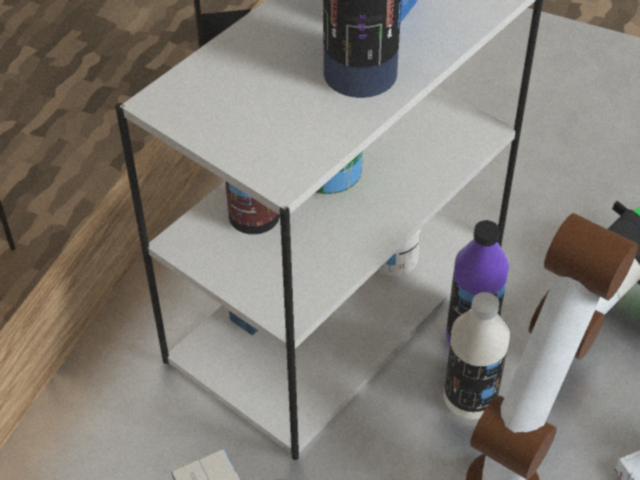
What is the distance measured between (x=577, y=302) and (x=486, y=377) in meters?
0.232

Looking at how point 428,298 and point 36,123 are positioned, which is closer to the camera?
point 428,298

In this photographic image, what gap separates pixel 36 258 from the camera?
2686mm

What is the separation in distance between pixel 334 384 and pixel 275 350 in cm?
9.2

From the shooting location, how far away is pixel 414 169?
1416 millimetres

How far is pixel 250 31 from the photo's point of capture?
1.252 metres

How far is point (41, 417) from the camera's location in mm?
1457

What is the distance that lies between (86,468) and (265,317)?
1.057ft

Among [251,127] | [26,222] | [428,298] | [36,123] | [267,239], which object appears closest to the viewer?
[251,127]

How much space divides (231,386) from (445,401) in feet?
0.878

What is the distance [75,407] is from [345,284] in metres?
0.404

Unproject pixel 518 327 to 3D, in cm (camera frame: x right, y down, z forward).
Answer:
(26.0, 11.5, 154.3)

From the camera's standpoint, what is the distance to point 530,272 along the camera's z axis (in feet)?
5.261

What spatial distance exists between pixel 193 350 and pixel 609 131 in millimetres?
729

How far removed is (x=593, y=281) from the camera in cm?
116.2

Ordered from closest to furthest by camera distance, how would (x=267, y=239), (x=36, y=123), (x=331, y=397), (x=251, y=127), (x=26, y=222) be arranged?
(x=251, y=127), (x=267, y=239), (x=331, y=397), (x=26, y=222), (x=36, y=123)

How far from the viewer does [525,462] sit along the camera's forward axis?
4.090ft

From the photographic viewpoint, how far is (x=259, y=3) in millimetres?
1779

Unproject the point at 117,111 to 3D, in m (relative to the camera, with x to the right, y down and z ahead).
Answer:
(-0.203, -0.129, 1.177)

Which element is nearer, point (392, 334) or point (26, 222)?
point (392, 334)

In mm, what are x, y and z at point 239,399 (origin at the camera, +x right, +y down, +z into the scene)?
(-100, 198, 1458)

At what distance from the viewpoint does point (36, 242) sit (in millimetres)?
2718

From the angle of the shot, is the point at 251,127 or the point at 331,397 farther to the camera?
the point at 331,397
